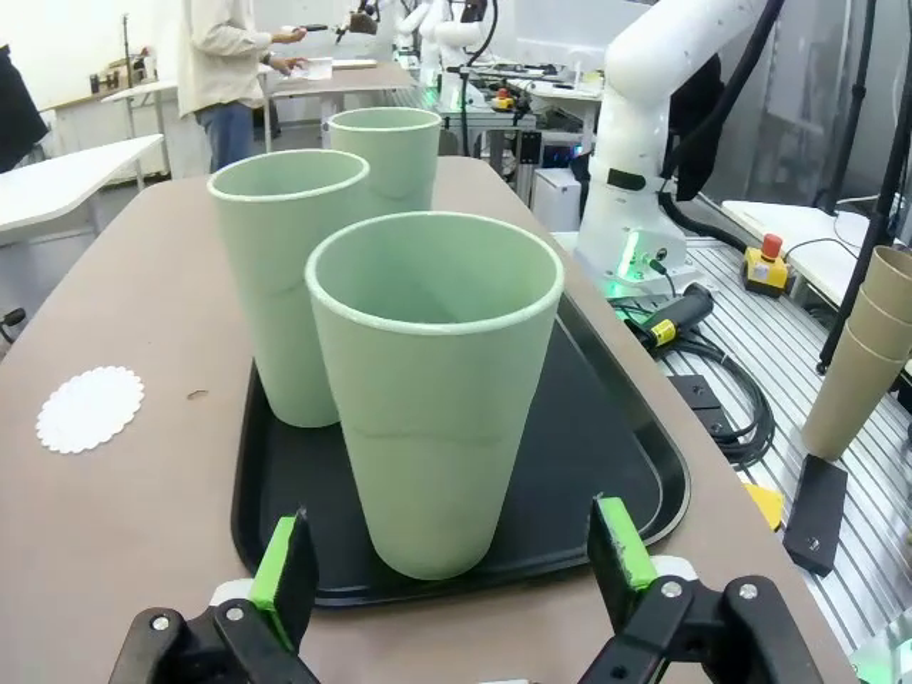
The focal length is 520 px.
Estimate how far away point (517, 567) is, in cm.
24.5
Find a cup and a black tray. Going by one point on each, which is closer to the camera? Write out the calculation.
Cup: at (435, 305), depth: about 22.8 cm
Black tray: at (593, 441), depth: about 32.2 cm
Comparison: 22.8 < 32.2
Answer: cup
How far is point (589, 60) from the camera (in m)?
1.965
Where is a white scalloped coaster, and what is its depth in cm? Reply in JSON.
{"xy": [96, 402], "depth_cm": 32.8}
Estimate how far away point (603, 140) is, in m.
0.713
